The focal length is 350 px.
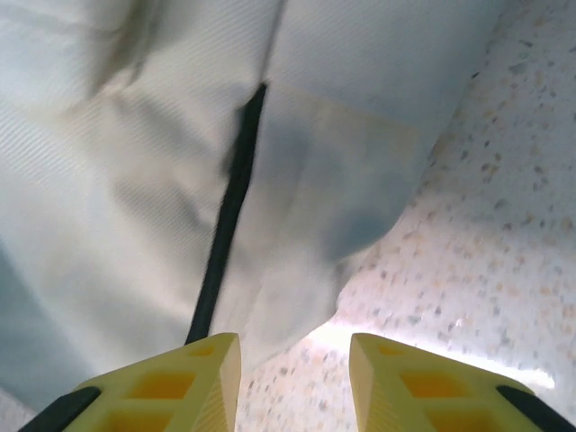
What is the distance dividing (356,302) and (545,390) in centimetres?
7.2

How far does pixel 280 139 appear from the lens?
0.379ft

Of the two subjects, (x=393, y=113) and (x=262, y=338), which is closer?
(x=393, y=113)

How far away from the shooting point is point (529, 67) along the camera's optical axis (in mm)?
108

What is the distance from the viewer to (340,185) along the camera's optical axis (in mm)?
122

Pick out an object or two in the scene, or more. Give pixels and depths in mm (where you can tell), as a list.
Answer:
- bag [136, 135]
- dark zipper strip [229, 207]: 126 mm

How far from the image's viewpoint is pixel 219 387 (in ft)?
0.231

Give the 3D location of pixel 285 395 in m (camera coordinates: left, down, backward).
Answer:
(0.002, 0.088, -0.175)

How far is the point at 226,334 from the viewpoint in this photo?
0.289ft

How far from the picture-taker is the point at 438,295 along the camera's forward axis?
0.438 feet

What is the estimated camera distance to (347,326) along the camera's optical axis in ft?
0.500

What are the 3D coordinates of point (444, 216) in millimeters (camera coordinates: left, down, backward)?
(-56, -1, -127)

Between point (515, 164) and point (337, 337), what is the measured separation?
0.097 metres

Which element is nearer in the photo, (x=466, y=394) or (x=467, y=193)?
(x=466, y=394)

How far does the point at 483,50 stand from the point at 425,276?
80 millimetres

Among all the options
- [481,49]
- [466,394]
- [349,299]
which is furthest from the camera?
[349,299]

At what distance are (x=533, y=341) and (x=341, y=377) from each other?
0.077 metres

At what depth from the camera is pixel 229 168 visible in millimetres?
122
